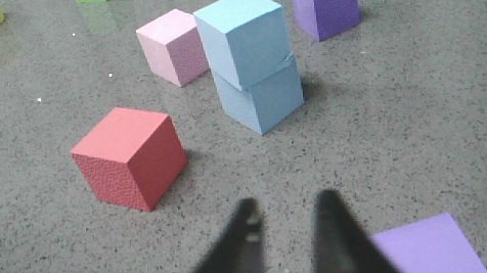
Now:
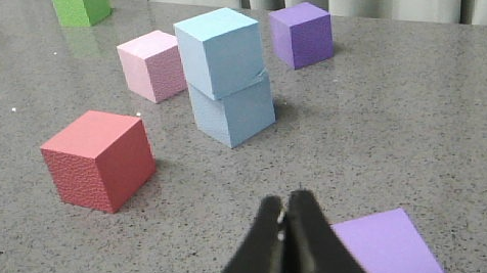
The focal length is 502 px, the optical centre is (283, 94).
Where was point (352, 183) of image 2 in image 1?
[389, 170]
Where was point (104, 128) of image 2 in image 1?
[132, 128]
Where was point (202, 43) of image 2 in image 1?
[224, 35]
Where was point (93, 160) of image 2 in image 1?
[125, 164]
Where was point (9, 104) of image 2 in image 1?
[34, 94]
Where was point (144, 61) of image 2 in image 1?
[165, 46]
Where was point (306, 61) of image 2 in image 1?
[331, 32]
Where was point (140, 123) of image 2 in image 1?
[168, 119]
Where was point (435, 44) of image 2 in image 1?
[467, 3]
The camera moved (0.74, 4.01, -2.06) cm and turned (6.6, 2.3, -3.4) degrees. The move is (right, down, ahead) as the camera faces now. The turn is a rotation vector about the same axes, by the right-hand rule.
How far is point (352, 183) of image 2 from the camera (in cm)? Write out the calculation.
Same point in image 1: (389, 170)
Lens distortion: small
Corrected for the turn = (389, 170) rotated by (-6.6, -2.3, 3.4) degrees = (364, 235)
Shift in y = 235 - 183 = 52 px
Pixels from centre = 235 - 94 = 141 px
Depth = (focal length × move down - pixels from centre × move ahead) / shift = (502 × 4.01 - 141 × (-2.06)) / 52 = (2013.02 - (-290.46)) / 52 = 2303.48 / 52 = 44.3 cm
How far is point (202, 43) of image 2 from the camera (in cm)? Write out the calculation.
Same point in image 1: (224, 35)
Lens distortion: small
Corrected for the turn = (224, 35) rotated by (-6.6, -2.3, 3.4) degrees = (206, 89)
Shift in y = 89 - 43 = 46 px
Pixels from centre = 89 - 94 = -5 px
Depth = (focal length × move down - pixels from centre × move ahead) / shift = (502 × 4.01 - (-5) × (-2.06)) / 46 = (2013.02 - 10.3) / 46 = 2002.72 / 46 = 43.5 cm
